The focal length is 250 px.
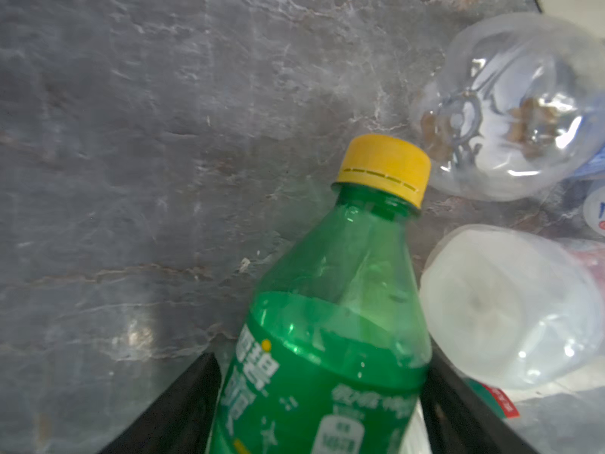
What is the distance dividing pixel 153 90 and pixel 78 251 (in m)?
0.060

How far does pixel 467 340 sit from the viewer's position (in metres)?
0.091

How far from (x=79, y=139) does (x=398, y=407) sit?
129 mm

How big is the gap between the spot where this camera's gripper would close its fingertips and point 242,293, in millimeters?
41

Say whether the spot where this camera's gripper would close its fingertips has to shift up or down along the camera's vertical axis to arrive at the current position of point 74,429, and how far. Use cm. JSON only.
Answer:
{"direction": "down", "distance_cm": 2.1}

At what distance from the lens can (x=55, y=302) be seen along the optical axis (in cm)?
9.4

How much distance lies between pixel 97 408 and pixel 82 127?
9.7 centimetres

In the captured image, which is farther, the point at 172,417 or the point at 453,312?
the point at 453,312

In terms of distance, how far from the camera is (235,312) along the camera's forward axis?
11.2cm

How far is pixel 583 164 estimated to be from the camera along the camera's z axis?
0.304ft

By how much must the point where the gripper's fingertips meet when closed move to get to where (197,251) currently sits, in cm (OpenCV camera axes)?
(-4.6, -4.1, 1.1)

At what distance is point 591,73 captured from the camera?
0.253 ft

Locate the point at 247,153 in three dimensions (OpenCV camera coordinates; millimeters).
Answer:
(-23, -29, 107)

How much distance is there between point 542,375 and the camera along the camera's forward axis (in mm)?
80

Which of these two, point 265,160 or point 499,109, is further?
point 265,160

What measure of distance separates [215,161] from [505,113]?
0.348 ft

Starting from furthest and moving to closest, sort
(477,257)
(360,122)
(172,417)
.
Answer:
1. (360,122)
2. (477,257)
3. (172,417)

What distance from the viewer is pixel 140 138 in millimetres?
96

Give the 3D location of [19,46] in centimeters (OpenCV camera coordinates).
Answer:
(-9.0, -5.4, 8.5)

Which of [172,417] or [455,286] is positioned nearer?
[172,417]

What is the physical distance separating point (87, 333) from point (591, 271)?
189mm

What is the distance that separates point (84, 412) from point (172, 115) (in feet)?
0.359

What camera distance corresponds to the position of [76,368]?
0.098 m

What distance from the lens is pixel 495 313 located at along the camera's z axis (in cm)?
8.5

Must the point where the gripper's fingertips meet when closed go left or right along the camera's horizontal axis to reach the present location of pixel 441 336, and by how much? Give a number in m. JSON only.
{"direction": "right", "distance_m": 0.054}

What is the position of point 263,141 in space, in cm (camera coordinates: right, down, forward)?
(-1.6, -3.4, 10.9)

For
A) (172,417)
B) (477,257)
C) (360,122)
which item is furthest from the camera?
(360,122)
